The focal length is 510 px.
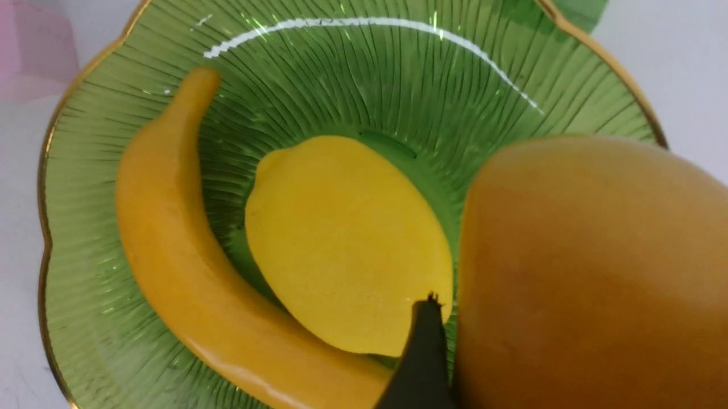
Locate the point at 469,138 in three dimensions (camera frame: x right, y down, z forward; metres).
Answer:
(0.040, -0.032, 0.217)

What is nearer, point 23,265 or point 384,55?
point 384,55

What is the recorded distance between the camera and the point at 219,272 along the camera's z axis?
7.69 inches

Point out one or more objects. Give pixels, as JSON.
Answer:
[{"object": "mango", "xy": [591, 273]}]

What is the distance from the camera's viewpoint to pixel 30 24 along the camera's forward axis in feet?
0.808

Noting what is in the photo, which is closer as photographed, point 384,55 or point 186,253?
point 186,253

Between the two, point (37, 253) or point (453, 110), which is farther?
point (37, 253)

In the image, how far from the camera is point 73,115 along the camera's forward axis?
22.5cm

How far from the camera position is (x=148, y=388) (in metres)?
0.237

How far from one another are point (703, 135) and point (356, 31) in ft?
0.494

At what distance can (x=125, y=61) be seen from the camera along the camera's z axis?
8.70 inches

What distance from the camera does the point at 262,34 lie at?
0.726 ft

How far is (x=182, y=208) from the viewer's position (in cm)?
19.6

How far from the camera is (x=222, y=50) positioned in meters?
0.224

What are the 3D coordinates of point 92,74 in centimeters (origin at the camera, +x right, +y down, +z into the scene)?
(-12.1, -6.0, 22.2)

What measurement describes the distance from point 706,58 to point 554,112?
73mm

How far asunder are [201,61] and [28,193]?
13.3 cm
